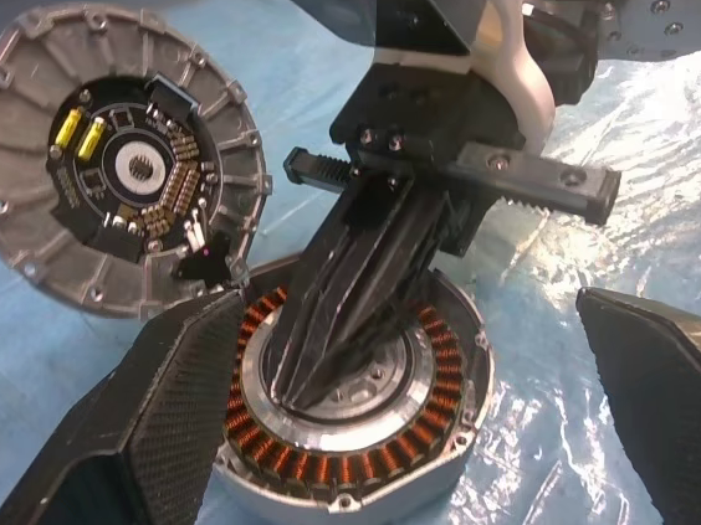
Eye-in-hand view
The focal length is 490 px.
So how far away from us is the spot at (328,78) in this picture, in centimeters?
34.3
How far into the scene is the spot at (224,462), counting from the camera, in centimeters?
13.0
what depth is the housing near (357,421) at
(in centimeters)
14.0
